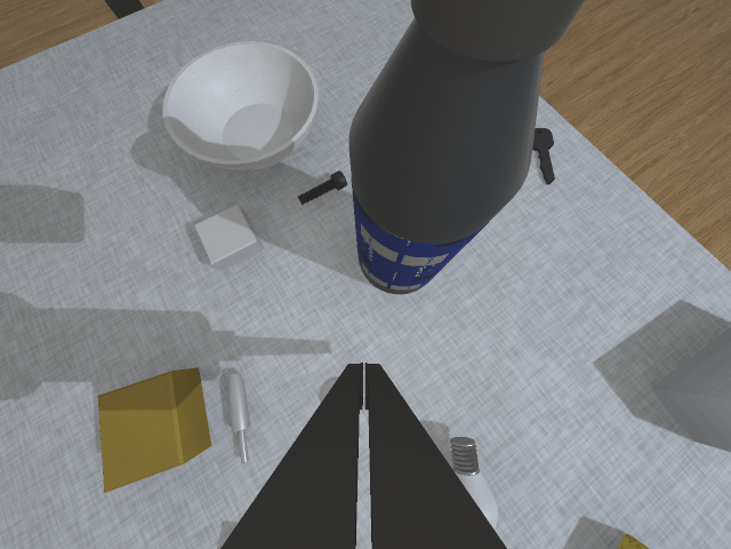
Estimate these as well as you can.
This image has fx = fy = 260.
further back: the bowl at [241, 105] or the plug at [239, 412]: The bowl.
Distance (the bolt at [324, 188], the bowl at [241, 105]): 10.8 cm.
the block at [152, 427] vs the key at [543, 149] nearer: The block.
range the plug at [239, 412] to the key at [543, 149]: 28.7 cm.
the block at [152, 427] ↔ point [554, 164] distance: 31.8 cm.
